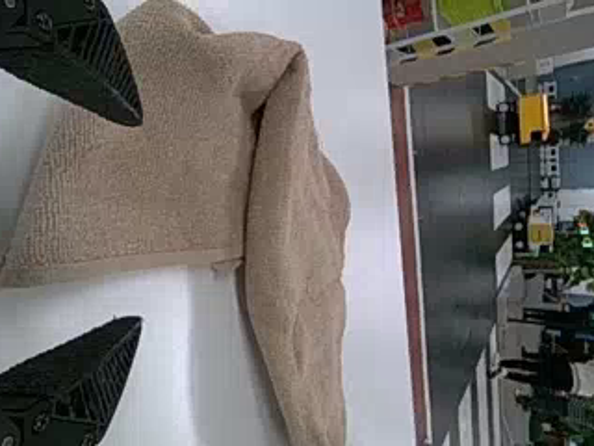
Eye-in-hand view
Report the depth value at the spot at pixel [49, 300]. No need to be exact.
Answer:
20 cm
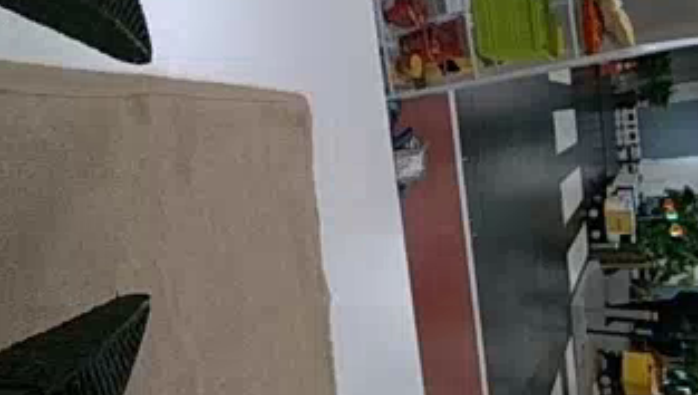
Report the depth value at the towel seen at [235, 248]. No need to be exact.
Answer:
37 cm
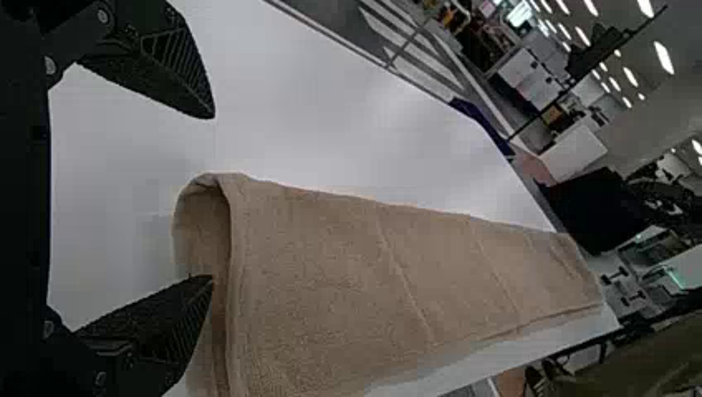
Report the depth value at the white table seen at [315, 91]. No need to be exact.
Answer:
49 cm
